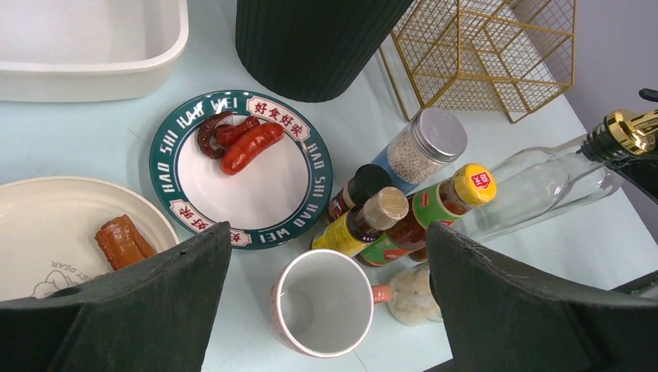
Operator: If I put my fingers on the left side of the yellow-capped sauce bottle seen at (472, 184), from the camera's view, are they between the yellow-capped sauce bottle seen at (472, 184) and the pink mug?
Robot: yes
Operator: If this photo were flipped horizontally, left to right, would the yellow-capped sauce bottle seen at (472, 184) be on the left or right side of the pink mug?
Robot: left
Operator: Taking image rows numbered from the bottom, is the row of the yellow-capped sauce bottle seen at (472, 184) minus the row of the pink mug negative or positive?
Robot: positive
